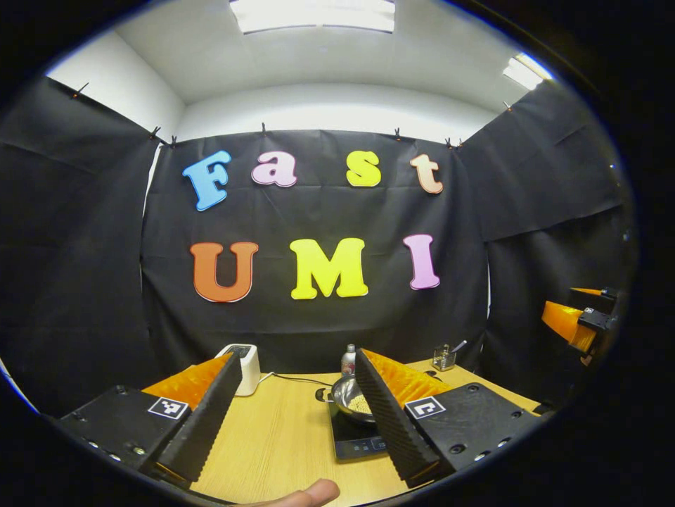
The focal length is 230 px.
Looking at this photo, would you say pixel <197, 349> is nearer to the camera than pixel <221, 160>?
yes
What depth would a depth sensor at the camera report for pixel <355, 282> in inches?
39.1 inches
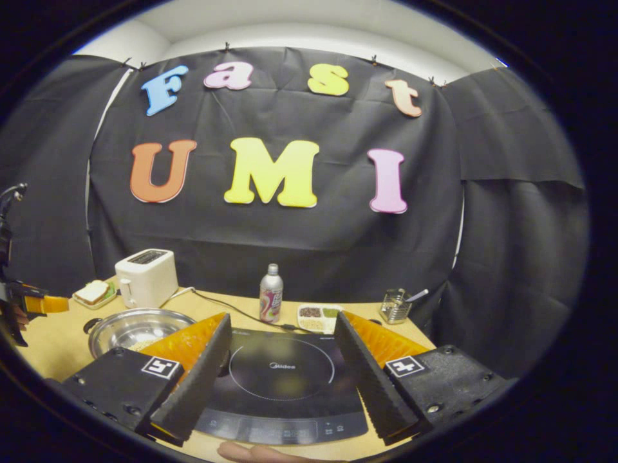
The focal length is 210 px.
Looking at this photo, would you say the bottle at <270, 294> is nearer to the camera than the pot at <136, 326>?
no
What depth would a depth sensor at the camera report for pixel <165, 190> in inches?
26.3 inches
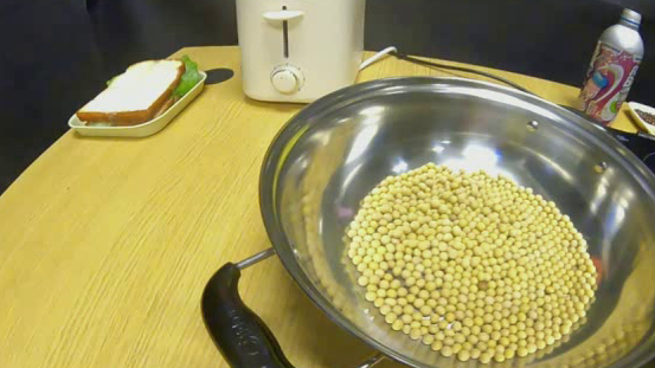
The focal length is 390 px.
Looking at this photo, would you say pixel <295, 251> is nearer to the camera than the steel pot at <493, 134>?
yes
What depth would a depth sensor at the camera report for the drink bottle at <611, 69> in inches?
13.4 inches
